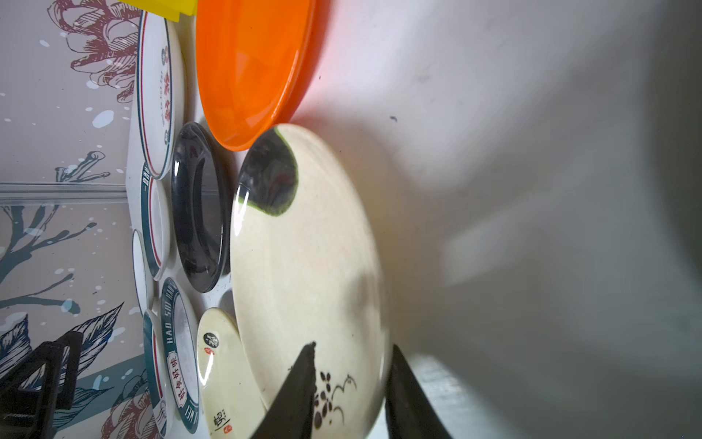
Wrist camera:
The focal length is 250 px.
quick check: the surface at [509, 165] or the cream plate at [304, 266] closer to cam?
The surface at [509, 165]
quick check: the surface at [289, 419] or the surface at [443, 70] closer to cam?
The surface at [289, 419]
quick check: the surface at [436, 166] or the surface at [143, 36] closer to cam?
The surface at [436, 166]
